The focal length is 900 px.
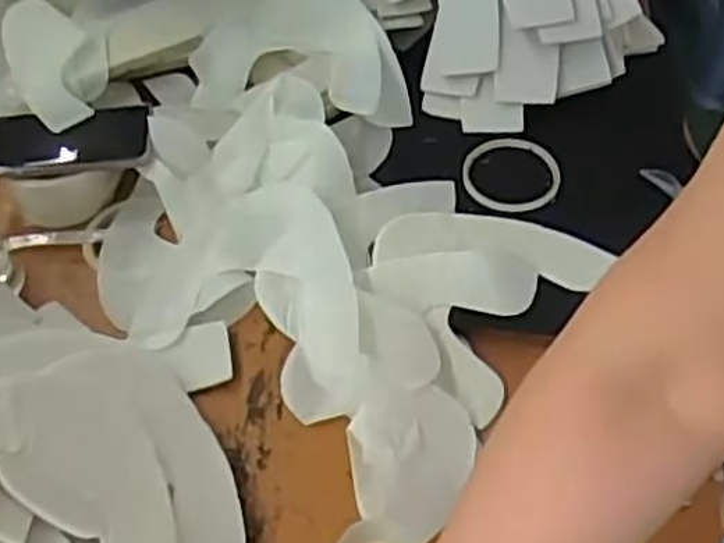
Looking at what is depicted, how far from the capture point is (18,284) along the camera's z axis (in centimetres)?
73.9

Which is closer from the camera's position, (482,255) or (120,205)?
(482,255)

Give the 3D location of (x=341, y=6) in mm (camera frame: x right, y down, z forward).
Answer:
(-20, -260, 882)

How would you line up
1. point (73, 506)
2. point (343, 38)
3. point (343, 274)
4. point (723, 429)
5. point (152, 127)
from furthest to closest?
point (343, 38) > point (152, 127) > point (343, 274) > point (73, 506) > point (723, 429)

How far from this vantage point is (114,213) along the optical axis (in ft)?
2.617

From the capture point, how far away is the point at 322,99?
0.804m

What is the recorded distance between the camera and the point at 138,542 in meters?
0.547

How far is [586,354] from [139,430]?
342 millimetres

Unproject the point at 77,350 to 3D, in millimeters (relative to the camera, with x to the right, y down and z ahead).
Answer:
(-204, 57, 639)

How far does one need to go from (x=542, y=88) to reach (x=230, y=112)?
283mm

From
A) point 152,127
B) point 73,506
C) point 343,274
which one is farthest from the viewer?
point 152,127

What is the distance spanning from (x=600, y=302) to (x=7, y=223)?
59.5 cm

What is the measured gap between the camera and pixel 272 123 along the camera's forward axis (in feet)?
2.589

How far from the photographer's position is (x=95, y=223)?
0.789 meters

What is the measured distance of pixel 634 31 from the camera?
32.69 inches

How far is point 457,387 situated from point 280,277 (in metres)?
0.168

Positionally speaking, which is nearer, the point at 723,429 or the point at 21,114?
the point at 723,429

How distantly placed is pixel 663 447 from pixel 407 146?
0.476 metres

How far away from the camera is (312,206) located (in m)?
0.745

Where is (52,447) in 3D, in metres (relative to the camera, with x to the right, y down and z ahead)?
(-0.190, 0.108, 0.546)

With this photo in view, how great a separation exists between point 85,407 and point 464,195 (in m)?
0.363

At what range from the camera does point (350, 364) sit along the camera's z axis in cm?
67.6
